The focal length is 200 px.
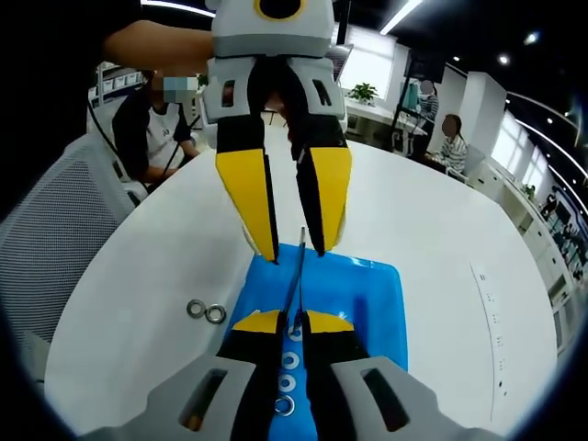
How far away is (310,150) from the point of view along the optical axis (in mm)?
84

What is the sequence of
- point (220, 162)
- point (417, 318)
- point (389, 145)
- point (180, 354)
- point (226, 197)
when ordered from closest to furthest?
point (220, 162) < point (180, 354) < point (417, 318) < point (226, 197) < point (389, 145)

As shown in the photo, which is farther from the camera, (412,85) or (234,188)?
(412,85)

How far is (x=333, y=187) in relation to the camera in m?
0.084

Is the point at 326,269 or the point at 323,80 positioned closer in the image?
the point at 323,80

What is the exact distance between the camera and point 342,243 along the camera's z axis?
24.1cm

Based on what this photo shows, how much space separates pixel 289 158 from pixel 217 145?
35.0 centimetres

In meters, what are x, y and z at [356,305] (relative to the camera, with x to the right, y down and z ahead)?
(0.061, 0.080, 0.174)

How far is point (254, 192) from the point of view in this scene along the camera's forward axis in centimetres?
7.6

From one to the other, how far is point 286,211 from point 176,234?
152mm

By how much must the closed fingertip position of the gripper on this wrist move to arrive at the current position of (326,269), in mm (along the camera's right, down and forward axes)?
(23, -23, 37)

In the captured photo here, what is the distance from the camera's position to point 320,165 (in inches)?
3.30

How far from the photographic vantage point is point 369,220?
0.285 m

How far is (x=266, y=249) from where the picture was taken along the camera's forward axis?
3.12 inches

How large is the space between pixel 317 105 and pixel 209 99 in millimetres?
57

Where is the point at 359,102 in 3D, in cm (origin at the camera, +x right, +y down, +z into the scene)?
(94.7, -180.6, 234.1)

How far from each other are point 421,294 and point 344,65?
2.378ft

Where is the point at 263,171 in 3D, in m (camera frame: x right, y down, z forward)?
(-0.013, -0.022, 0.077)

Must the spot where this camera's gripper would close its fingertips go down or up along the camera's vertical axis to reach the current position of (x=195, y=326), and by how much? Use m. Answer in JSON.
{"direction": "down", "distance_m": 0.029}

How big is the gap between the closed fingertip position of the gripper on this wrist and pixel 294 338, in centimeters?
4.0

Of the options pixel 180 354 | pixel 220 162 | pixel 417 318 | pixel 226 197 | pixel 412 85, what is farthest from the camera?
pixel 412 85

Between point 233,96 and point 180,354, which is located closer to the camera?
point 233,96

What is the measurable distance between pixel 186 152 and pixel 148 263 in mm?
802

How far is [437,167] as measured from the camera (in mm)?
1492

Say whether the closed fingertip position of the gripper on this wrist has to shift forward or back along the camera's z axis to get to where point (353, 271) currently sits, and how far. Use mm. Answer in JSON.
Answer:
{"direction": "forward", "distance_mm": 34}

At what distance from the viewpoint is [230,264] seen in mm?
197

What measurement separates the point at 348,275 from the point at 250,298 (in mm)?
86
